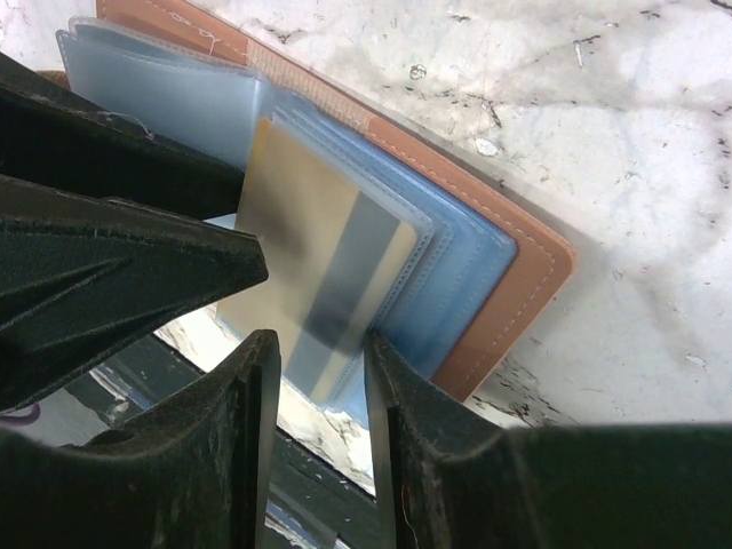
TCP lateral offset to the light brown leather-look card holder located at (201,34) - left: 34 millimetres
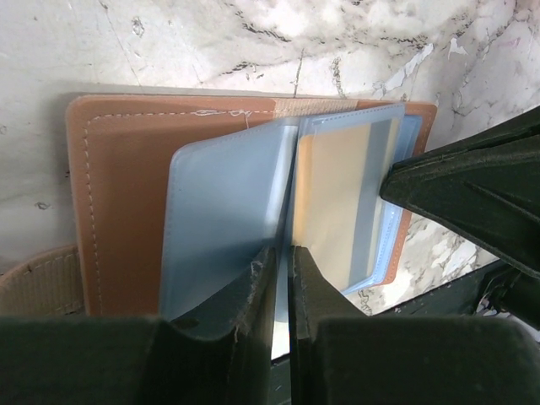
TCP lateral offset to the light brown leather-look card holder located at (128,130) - left: 37 millimetres
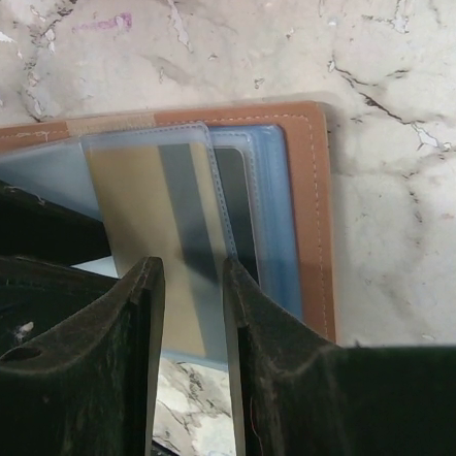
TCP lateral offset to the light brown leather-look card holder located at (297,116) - right: 31 millimetres
